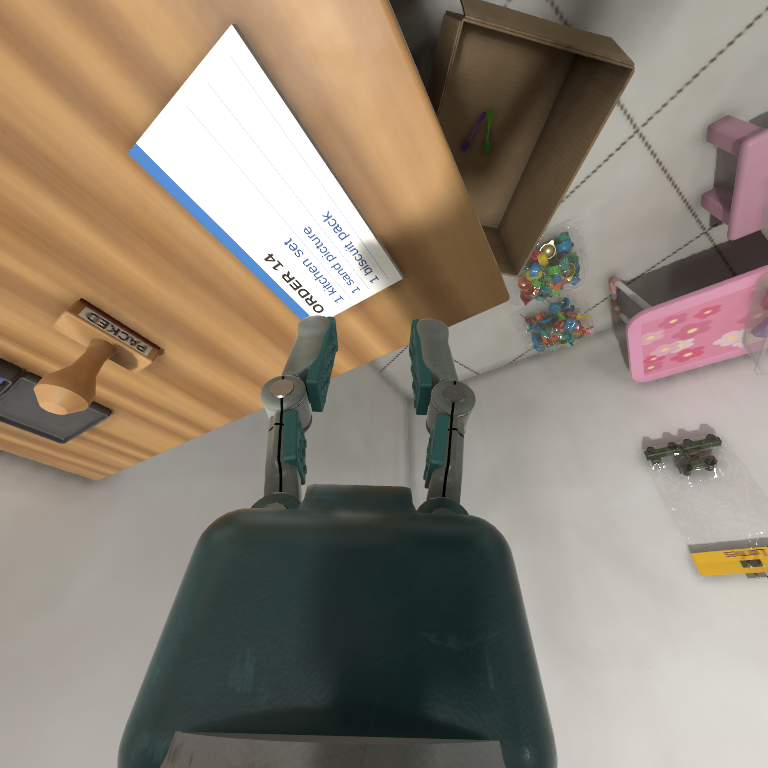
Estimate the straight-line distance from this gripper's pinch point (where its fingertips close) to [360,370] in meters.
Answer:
1.157

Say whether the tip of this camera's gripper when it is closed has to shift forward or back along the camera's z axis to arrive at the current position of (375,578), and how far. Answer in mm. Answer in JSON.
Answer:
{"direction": "back", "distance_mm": 68}

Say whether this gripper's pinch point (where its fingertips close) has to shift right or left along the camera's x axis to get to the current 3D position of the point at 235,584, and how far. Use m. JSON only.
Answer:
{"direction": "left", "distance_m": 0.019}

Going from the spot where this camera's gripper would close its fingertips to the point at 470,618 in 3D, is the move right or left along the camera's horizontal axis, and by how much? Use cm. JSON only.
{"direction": "right", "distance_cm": 1.7}

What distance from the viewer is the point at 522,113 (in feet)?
2.412

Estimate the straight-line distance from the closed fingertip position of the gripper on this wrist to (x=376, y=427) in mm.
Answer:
1125

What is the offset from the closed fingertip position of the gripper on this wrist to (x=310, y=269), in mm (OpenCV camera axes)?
(-41, -58, 81)

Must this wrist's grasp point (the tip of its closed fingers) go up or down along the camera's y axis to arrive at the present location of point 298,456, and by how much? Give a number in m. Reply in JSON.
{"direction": "down", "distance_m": 0.030}

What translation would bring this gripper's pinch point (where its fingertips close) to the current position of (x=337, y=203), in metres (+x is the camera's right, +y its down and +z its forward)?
(-0.020, -0.082, 0.051)

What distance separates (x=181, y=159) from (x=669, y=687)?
3.755 ft

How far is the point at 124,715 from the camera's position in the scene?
42.4cm

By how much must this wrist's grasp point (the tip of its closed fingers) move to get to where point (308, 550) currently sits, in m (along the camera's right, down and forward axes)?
(-0.008, 0.039, -0.066)

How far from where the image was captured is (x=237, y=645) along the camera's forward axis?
1.79 inches

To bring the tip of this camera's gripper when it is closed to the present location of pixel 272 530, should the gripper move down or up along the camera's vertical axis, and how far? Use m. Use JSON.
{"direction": "down", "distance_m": 0.037}

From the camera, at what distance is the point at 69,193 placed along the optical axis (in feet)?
0.573

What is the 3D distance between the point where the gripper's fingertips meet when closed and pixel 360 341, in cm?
13.5

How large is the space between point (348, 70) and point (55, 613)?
625 millimetres

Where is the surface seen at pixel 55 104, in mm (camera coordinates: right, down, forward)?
(-146, -124, 146)

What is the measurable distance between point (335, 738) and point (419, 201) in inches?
7.67

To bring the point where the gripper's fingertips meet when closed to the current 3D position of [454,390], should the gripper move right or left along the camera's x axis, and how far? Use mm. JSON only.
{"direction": "right", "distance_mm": 25}
